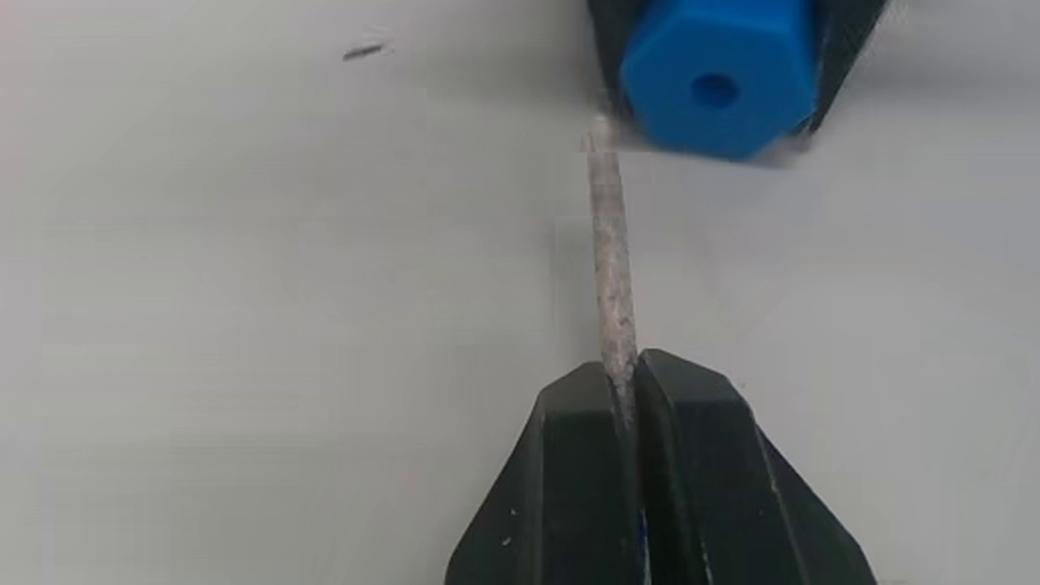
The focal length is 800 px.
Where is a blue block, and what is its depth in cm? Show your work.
Location: (718, 67)
Edges: (642, 18), (815, 51)
Size in pixels = √((815 − 642)² + (51 − 18)²) = 176 px
True size ≈ 2.7 cm
Distance = focal length × true size / size in pixels = 800 × 2.7 / 176 = 12.3 cm
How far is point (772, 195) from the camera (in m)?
0.136
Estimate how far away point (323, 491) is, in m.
0.109
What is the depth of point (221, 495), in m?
0.109
